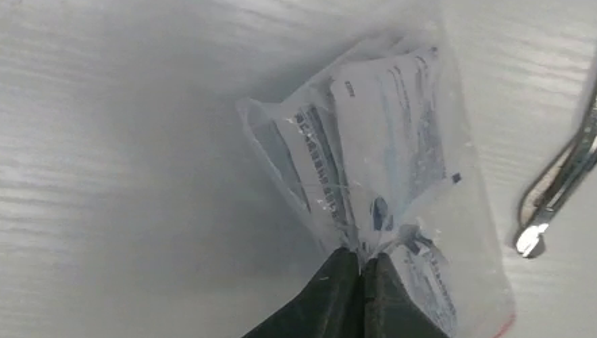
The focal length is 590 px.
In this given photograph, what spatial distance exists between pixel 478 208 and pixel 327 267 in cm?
8.7

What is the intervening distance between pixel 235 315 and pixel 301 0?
97mm

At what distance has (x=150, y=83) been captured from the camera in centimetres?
16.5

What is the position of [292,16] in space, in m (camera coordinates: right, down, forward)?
(-0.001, -0.042, 0.167)

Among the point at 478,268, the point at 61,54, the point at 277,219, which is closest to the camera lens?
the point at 61,54

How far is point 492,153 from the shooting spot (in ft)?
0.63

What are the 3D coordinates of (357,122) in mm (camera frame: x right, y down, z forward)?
(16, -12, 154)

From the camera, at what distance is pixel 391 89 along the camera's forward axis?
0.16 m

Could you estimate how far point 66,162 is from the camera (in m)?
0.17

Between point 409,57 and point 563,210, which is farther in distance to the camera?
point 563,210

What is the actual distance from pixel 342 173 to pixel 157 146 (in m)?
0.05

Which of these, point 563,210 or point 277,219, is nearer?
point 277,219

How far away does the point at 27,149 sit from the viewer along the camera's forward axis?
0.535 feet

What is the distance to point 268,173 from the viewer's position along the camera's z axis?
0.16 m

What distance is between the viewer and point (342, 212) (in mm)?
159

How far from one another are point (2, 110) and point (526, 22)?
152 millimetres

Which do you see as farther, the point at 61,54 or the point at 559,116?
the point at 559,116

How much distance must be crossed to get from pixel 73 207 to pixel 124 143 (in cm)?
2.2

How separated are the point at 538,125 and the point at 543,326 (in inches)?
3.17

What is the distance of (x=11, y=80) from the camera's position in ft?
0.52

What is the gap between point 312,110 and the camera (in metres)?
0.16

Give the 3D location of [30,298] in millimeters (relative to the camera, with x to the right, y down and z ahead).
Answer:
(-73, 36, 173)

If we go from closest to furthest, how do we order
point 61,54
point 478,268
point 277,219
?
point 61,54 < point 277,219 < point 478,268
